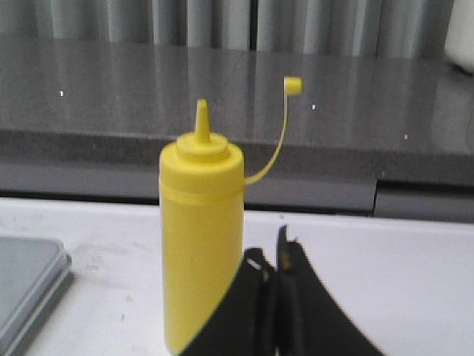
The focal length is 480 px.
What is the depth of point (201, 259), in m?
0.35
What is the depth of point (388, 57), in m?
1.15
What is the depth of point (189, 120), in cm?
65.5
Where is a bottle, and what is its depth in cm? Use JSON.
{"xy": [202, 166], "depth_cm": 33.6}
